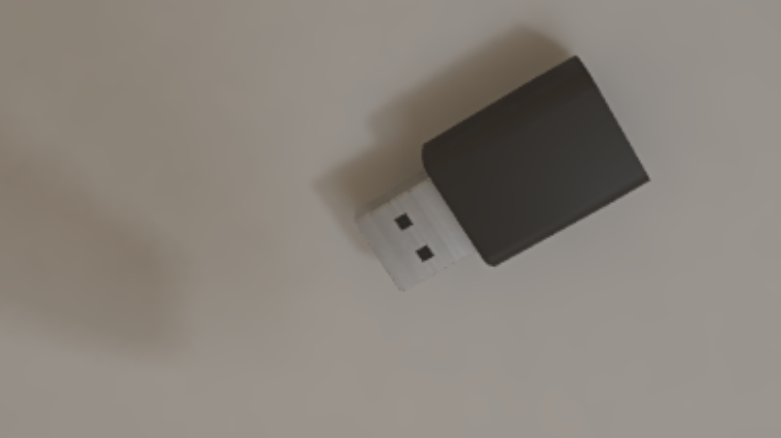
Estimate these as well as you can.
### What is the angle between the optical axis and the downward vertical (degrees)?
22

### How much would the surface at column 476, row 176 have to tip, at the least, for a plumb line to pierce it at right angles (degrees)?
0

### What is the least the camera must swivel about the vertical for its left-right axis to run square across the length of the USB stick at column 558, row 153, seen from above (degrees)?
57

